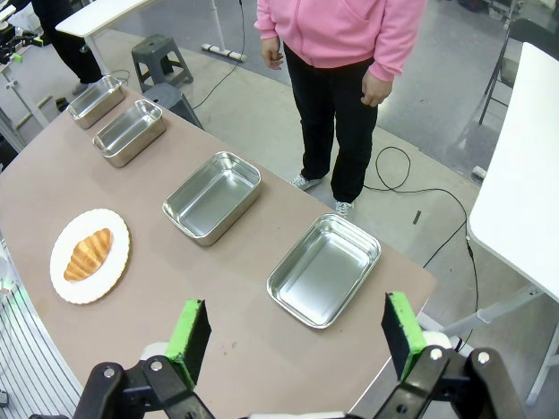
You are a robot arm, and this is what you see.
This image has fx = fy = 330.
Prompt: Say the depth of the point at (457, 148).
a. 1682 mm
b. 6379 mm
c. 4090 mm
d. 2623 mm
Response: a.

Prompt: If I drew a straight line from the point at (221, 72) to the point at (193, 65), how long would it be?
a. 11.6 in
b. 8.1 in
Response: a.

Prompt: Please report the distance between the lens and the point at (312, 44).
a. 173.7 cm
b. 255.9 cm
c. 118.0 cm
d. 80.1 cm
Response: d.

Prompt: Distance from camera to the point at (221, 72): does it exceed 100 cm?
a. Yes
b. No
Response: a.

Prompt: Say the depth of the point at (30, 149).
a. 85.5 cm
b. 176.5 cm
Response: a.

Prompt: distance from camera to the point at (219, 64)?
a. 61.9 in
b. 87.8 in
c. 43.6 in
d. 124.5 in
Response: b.

